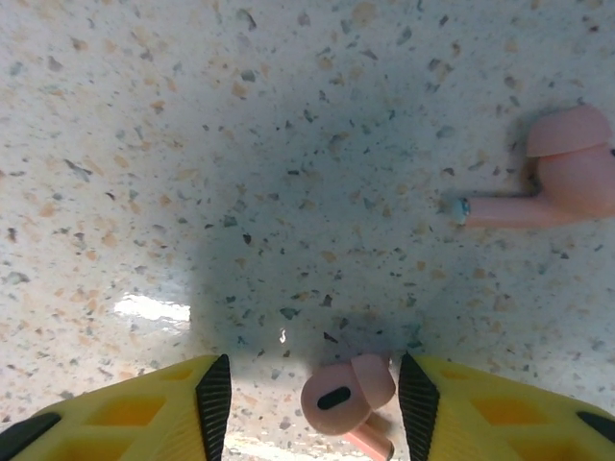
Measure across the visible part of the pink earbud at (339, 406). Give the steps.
Actual span ~ 1.8 cm
Edges: (302, 406), (378, 407)
Span in the image = sqrt((378 - 302)**2 + (407 - 406)**2) = 76 px
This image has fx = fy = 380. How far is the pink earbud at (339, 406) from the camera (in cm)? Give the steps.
Depth = focal length * actual span / span in the image = 380 * 1.8 / 76 = 9.0 cm
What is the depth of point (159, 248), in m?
0.090
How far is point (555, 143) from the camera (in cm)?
6.9
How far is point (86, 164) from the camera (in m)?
0.086
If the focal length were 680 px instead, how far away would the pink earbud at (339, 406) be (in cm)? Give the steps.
Depth = focal length * actual span / span in the image = 680 * 1.8 / 76 = 16.1 cm
